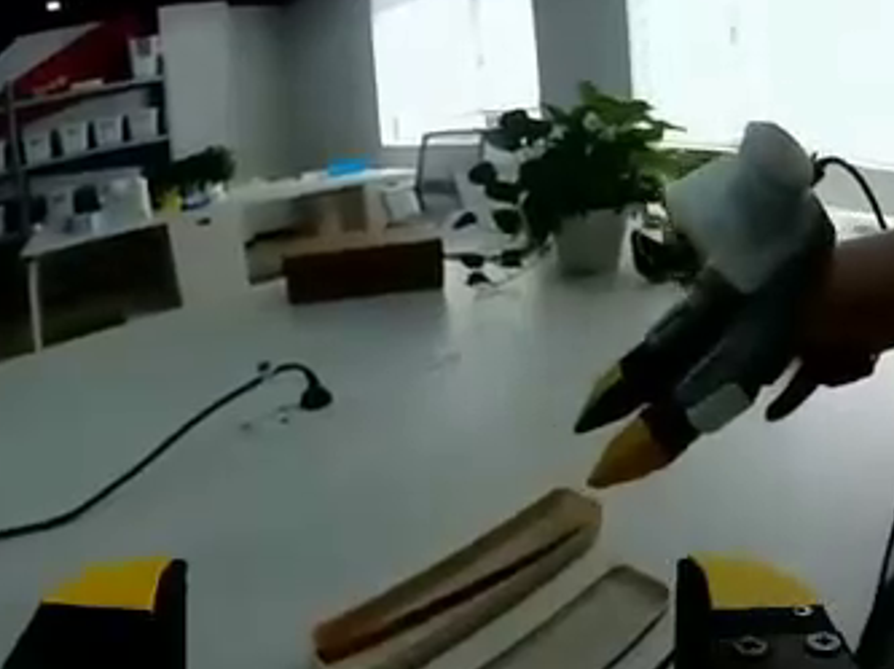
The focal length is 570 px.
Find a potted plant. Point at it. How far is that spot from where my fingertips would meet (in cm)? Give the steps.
Where the fingertips would meet: at (438, 523), depth ≈ 12.4 cm
Potted plant: at (589, 162), depth ≈ 102.3 cm
Forward = object depth - fingertip depth = 102.3 - 12.4 = 89.9 cm
Right of the fingertips ≈ 26.6 cm
Down from the fingertips ≈ -31.6 cm
Distance = sqrt(forward^2 + right^2 + down^2) = sqrt(89.9^2 + 26.6^2 + (-31.6)^2) = 98.9 cm
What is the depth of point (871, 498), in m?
0.376
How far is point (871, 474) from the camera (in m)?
0.407
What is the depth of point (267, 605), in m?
0.356
